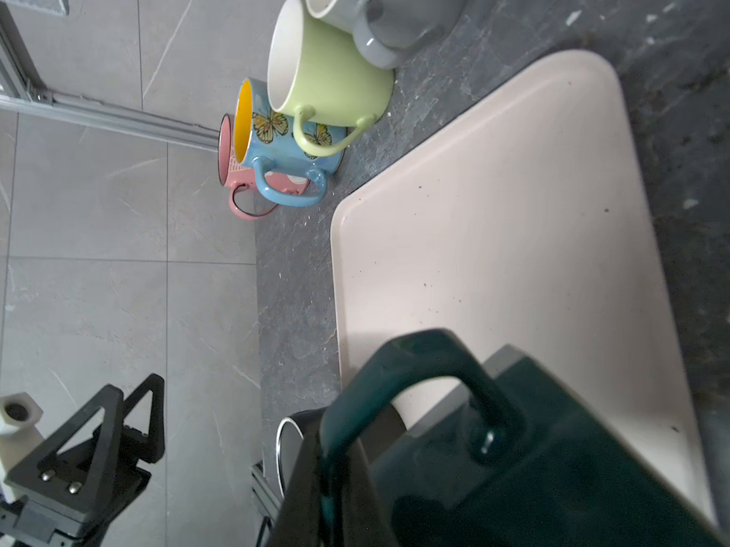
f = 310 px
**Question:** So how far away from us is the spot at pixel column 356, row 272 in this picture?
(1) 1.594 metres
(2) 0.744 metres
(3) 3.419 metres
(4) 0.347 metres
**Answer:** 4

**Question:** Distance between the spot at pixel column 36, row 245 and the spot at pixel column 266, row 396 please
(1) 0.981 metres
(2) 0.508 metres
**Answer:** 2

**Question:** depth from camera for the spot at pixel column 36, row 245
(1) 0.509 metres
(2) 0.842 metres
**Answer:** 1

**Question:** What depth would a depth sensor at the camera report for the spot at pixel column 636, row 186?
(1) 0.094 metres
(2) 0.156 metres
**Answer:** 2

